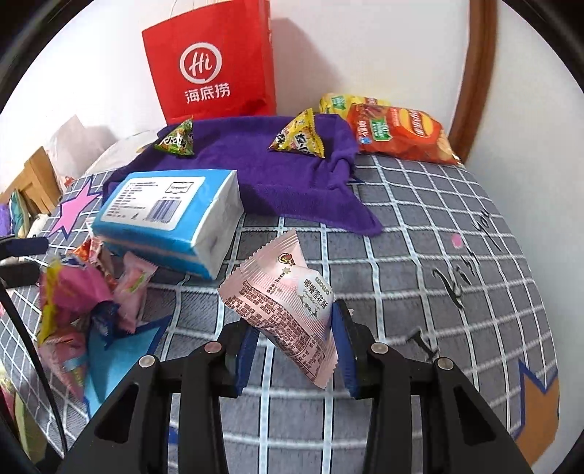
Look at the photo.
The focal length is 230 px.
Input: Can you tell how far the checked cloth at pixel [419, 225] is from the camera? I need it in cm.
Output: 22.1 centimetres
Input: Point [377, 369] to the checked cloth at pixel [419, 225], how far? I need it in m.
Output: 0.197 metres
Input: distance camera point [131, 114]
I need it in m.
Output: 0.417 metres
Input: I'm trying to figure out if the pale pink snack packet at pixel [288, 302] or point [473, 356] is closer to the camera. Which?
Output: the pale pink snack packet at pixel [288, 302]
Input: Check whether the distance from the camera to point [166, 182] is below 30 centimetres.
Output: yes
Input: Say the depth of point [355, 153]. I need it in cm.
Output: 23.9 centimetres
